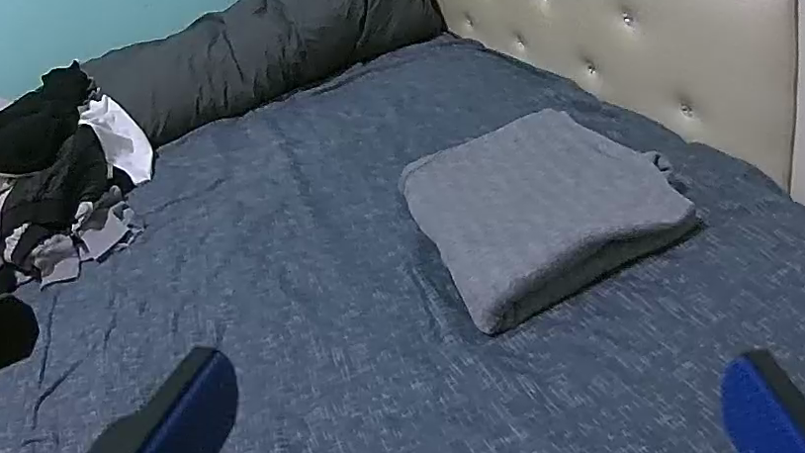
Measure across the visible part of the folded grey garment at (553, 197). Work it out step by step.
True span ≈ 22.5 cm
Opposite edges: (440, 257), (641, 152)
Apparent span = sqrt((641 - 440)^2 + (257 - 152)^2) = 227 px
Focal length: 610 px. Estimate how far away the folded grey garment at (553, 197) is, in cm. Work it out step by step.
Depth = focal length * true span / apparent span = 610 * 22.5 / 227 = 60.5 cm
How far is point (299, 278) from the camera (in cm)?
67.1
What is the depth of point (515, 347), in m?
0.49
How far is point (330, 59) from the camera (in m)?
1.15
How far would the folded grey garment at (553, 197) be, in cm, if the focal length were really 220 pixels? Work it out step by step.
Depth = focal length * true span / apparent span = 220 * 22.5 / 227 = 21.8 cm
